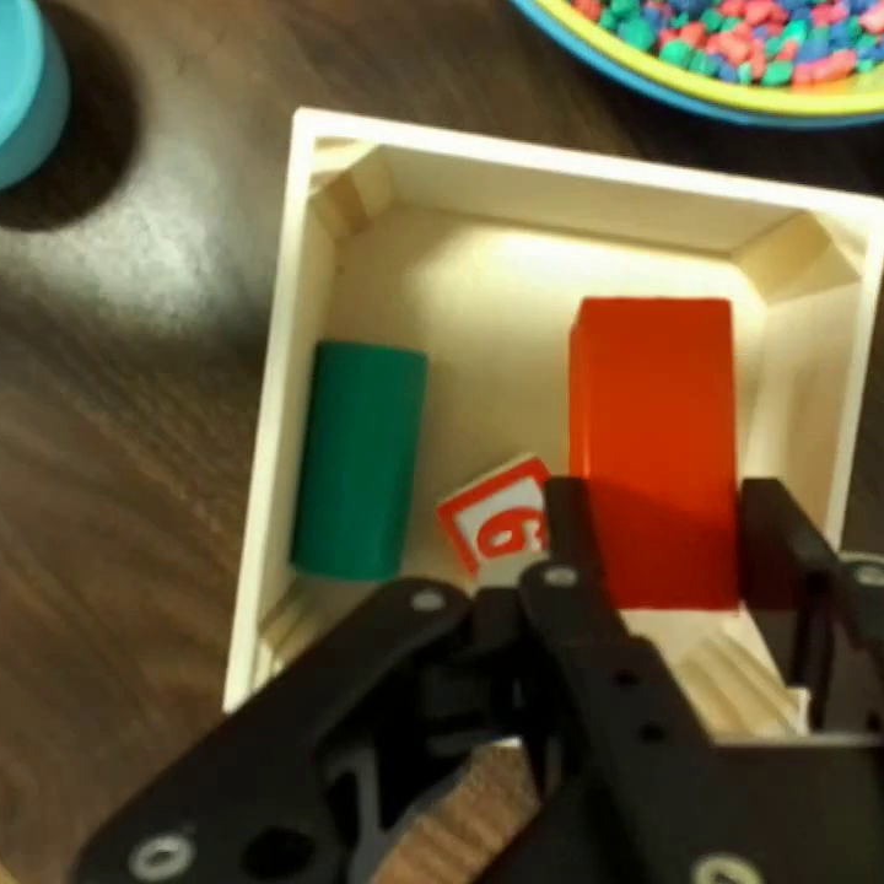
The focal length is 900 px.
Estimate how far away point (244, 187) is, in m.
0.25
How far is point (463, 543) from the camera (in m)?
0.23
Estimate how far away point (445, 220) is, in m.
0.25
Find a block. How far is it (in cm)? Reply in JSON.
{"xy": [653, 407], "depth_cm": 16.9}
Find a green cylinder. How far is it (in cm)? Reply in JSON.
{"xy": [370, 378], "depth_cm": 22.2}
